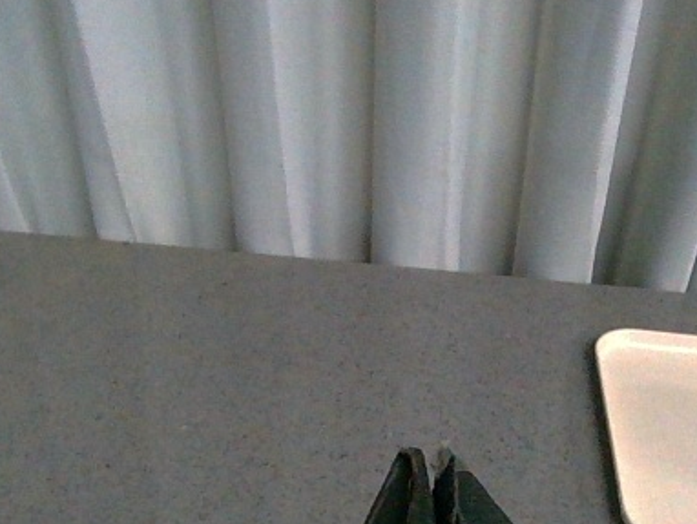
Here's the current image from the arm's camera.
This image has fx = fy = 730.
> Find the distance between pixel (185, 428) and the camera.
Around 465 mm
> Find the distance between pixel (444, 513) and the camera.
Around 82 mm
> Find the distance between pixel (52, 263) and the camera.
Around 680 mm
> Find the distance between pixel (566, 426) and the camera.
Around 472 mm
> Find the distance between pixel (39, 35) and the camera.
Around 626 mm
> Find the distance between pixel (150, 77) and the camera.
Around 630 mm
